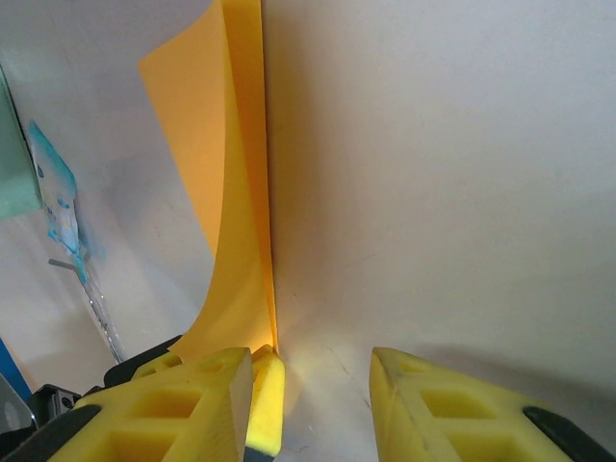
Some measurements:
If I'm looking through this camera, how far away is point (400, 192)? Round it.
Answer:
4 inches
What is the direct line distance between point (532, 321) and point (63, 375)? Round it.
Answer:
31 inches
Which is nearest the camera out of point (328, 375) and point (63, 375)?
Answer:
Point (328, 375)
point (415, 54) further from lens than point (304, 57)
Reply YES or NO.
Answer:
NO
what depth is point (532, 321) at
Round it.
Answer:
3 inches
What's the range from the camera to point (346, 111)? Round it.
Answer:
4 inches
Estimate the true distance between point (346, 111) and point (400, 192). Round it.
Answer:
1 inch
